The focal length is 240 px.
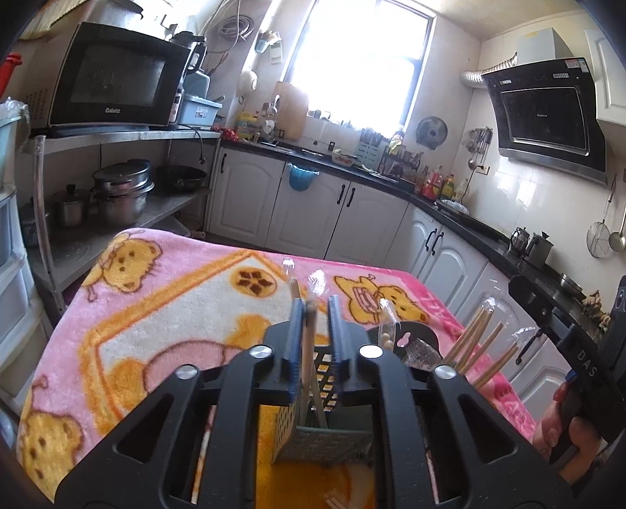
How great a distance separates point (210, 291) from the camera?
379mm

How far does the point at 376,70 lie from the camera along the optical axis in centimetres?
164.7

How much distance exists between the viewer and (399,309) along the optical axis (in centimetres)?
50.8

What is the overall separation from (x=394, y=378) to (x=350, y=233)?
1.522 metres

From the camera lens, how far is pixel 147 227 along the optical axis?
784 millimetres

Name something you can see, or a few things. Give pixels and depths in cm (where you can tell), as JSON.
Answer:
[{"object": "microwave", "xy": [113, 78]}, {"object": "pink bear blanket", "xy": [155, 306], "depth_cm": 30.4}, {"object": "wrapped wooden chopstick", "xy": [308, 352]}, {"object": "dark perforated utensil holder", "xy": [313, 423]}]

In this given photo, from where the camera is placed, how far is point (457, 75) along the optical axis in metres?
1.512

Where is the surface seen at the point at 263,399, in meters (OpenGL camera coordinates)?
(-0.015, -0.047, -0.064)

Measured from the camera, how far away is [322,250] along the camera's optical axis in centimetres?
161.8

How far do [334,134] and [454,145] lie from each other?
3.618ft

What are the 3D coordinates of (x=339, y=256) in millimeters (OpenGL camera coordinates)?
(183, -47, -1637)

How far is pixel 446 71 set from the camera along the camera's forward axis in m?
1.511

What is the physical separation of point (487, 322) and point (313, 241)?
1.426m

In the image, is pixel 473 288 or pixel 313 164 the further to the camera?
pixel 313 164

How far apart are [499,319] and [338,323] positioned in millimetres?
809

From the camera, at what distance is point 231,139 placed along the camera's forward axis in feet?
4.236

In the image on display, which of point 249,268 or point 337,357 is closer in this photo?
point 337,357

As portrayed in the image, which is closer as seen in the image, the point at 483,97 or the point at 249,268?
the point at 249,268
